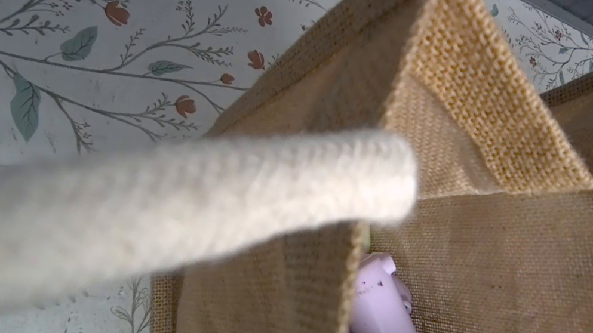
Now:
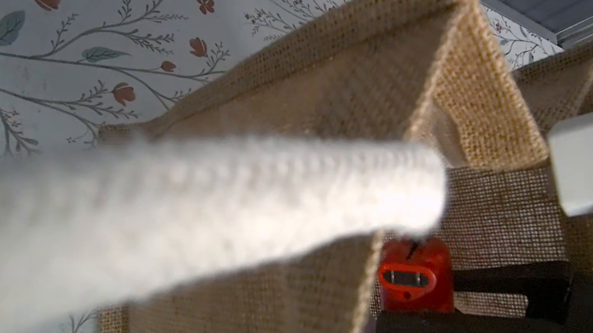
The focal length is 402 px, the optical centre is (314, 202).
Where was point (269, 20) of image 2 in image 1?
hidden
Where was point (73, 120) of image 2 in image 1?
[138, 132]
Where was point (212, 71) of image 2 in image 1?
hidden
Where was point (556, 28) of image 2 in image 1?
out of view
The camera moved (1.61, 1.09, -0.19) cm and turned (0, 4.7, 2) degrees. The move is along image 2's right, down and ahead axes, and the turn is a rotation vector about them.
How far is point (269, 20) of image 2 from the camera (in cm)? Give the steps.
Same point in image 1: hidden, so can't triangulate
Estimated depth ≈ 38.5 cm
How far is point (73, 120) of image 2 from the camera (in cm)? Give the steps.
Same point in image 1: (138, 132)
Lens distortion: small
Corrected for the turn = (138, 132) rotated by (0, -4.7, -2) degrees = (95, 136)
Disparity in x = 95 − 73 = 22 px
Pixels from centre = 95 − 314 = -219 px
Depth = (focal length × move right − pixels from centre × move ahead) ÷ disparity = (402 × 1.61 − (-219) × (-0.19)) ÷ 22 = (647.22 − 41.61) ÷ 22 = 605.61 ÷ 22 = 27.5 cm
